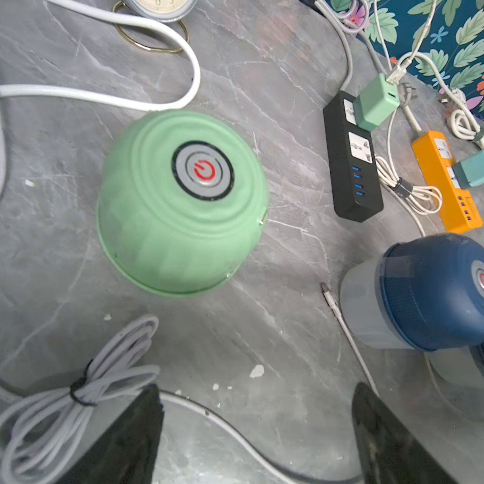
Would the black power strip seen at (x=357, y=194) go between two walls 0.04 m apart?
Nope.

Report the depth value at the teal adapter seen at (x=376, y=103). In m, please.
0.318 m.

What size is the black power strip seen at (x=357, y=194) along its longest edge (m)?
0.163 m.

Tell me how far into the scene the black power strip seen at (x=357, y=194) sits, measured from the camera. In m, please.
0.302 m.

Please report the distance between the lens and the mint green grinder seen at (x=184, y=199). In m, please.
0.118 m.

